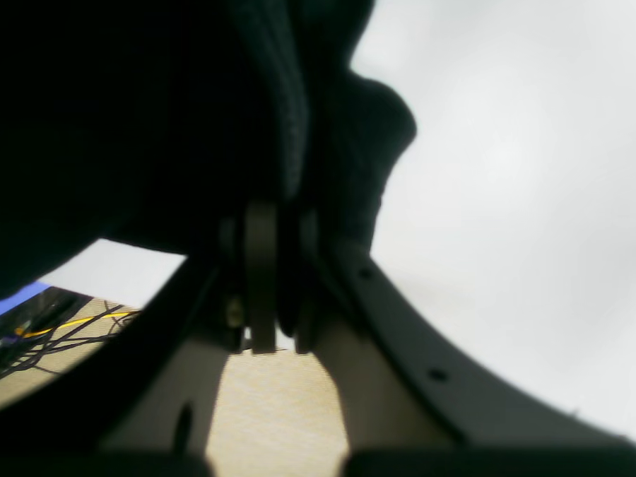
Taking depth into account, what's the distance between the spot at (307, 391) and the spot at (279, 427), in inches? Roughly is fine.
Approximately 6 in

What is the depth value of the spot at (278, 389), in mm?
Approximately 1122 mm

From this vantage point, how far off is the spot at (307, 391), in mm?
Approximately 1123 mm

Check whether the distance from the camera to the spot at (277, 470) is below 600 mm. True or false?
False

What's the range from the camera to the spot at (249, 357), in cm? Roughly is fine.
Approximately 109 cm

